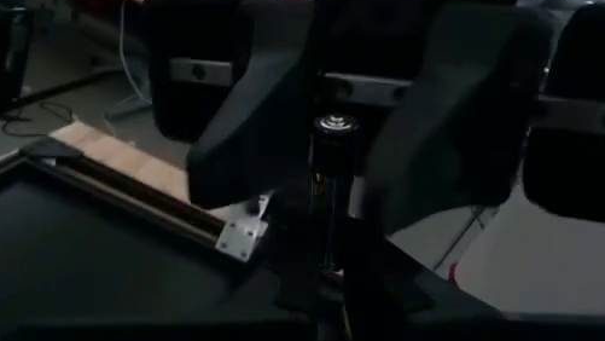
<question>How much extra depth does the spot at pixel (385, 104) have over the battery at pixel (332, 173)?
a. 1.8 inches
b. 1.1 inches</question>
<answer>b</answer>
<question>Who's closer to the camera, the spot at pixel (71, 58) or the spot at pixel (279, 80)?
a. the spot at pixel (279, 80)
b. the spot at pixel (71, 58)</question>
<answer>a</answer>
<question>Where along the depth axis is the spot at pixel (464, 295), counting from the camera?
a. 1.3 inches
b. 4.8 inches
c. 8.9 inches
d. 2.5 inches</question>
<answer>d</answer>
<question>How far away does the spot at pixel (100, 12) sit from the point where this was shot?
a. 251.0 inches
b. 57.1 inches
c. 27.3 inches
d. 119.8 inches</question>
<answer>d</answer>
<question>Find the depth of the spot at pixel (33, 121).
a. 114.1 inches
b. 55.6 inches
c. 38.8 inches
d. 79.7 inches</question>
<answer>d</answer>
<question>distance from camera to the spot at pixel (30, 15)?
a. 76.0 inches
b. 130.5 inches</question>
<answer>a</answer>
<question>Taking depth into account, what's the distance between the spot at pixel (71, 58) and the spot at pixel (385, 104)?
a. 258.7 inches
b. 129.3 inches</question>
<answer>b</answer>
